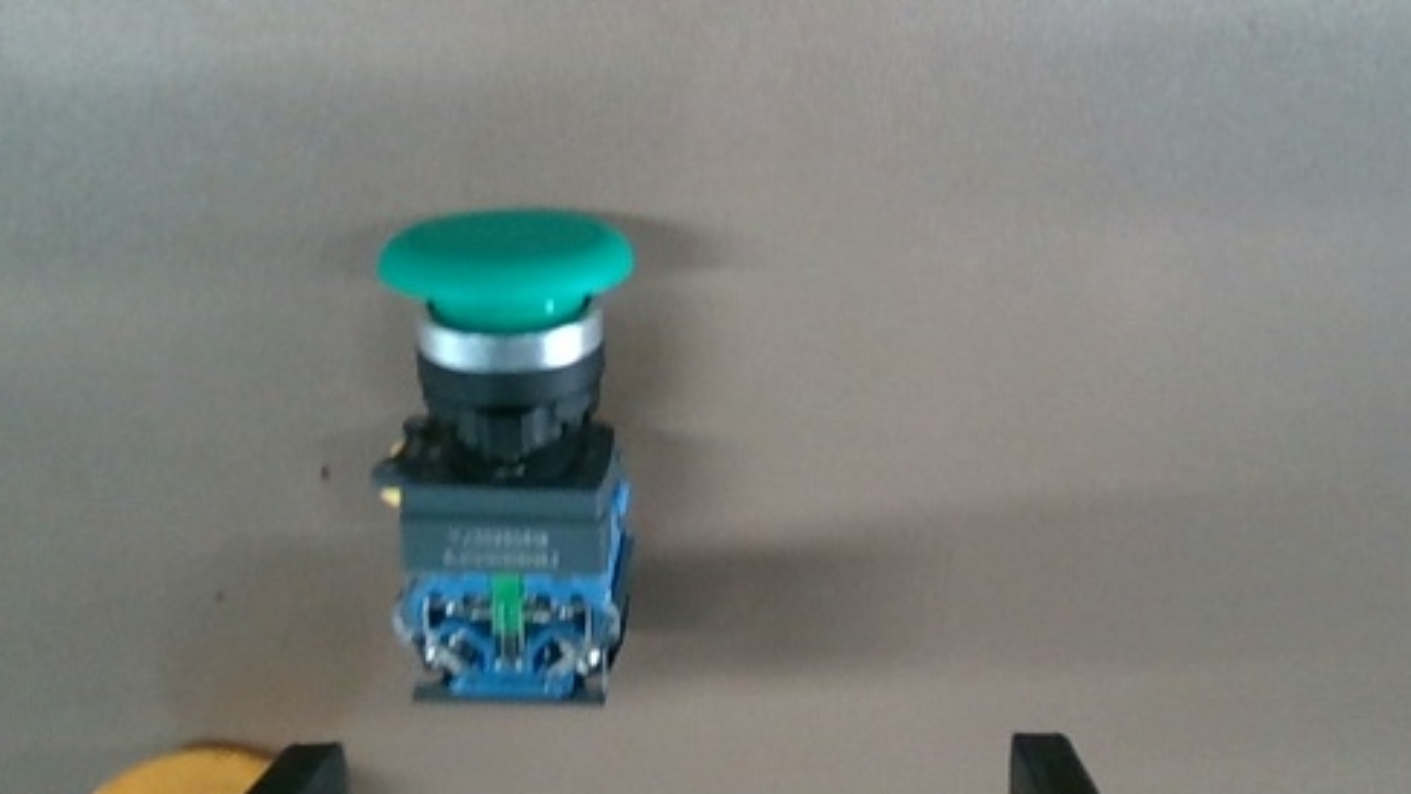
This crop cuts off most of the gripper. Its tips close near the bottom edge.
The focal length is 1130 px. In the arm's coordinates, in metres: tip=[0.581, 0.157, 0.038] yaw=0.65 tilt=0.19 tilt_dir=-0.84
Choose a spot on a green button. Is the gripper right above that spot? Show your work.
Green button: pixel (508, 456)
Going straight down, the gripper lands at: (697, 599)
Offset right in the picture ≈ -0.027 m
Offset up in the picture ≈ 0.041 m
Picture right, in the arm's axes = (cos(yaw), sin(yaw)) = (cos(0.65), sin(0.65)) = (0.796, 0.605)
Picture up, in the arm's axes = (-sin(yaw), cos(yaw)) = (-0.605, 0.796)
Move = offset right × picture right + offset up × picture up = -0.027 × (0.796, 0.605) + 0.041 × (-0.605, 0.796) = (-0.046, 0.016) m
Goal = tip + move = (0.581, 0.157) + (-0.046, 0.016) = (0.535, 0.173) m
Length of the move = √((-0.046)² + 0.016²) = 0.049 m
Lined up (within 0.02 m)? 0.049 ≥ 0.02, so no
